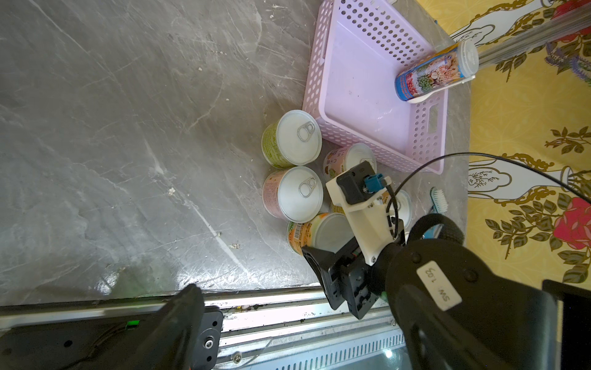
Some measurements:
Tell me how far into the scene the floral-print can at 452,64 sits, measured from the camera.
Answer:
40.7 centimeters.
Before the grasp: does the floral-print can at 452,64 fit within a 2.8 centimeters grip aperture?
Answer:
No.
